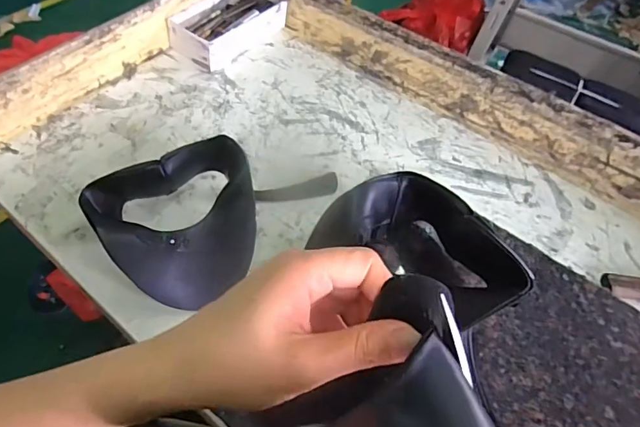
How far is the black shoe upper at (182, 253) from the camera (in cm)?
45.9
